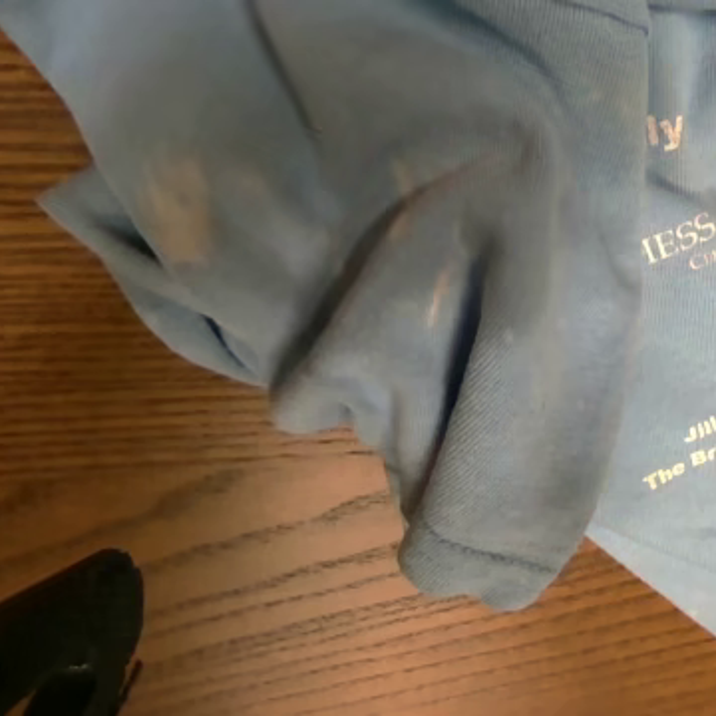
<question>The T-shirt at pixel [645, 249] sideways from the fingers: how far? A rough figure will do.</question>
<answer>0.05 meters right</answer>
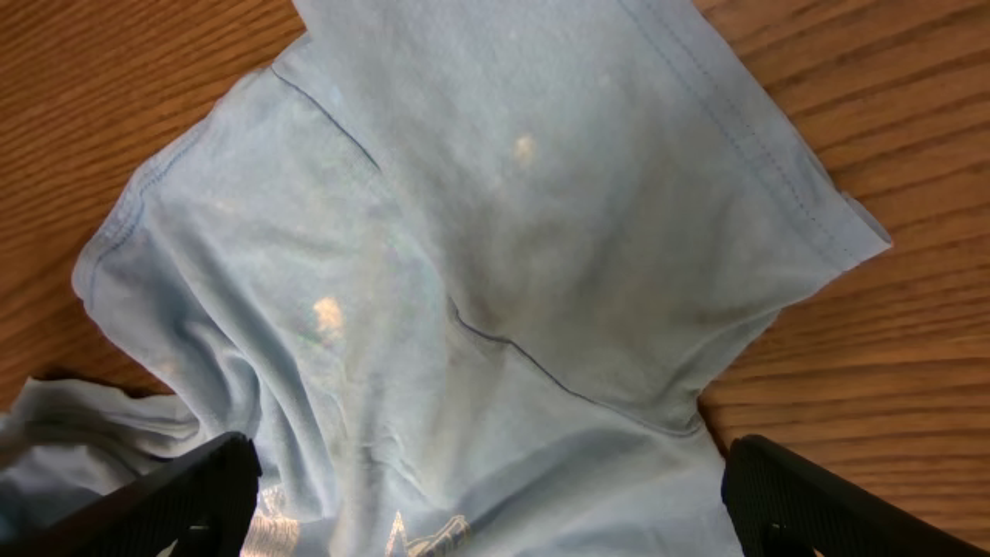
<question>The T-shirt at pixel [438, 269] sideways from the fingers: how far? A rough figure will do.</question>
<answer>0.02 meters left</answer>
